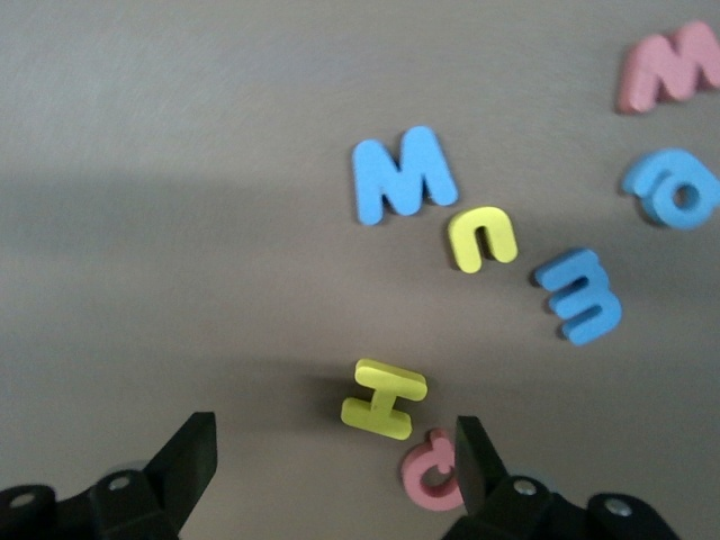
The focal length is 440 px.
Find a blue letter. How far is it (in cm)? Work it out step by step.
Position in the image: (380, 179)
Edges: (355, 186), (446, 162)
Size in the image = sqrt((446 - 355)**2 + (186 - 162)**2) = 94 px
Actual size ~ 3.5 cm
Distance = focal length * actual size / size in the image = 440 * 3.5 / 94 = 16.4 cm
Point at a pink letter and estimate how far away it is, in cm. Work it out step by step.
Position in the image: (666, 68)
Edges: (655, 35), (677, 100)
Size in the image = sqrt((677 - 655)**2 + (100 - 35)**2) = 69 px
Actual size ~ 2.4 cm
Distance = focal length * actual size / size in the image = 440 * 2.4 / 69 = 15.3 cm
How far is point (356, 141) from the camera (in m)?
0.169
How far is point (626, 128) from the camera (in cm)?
16.7
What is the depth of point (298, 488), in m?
0.207
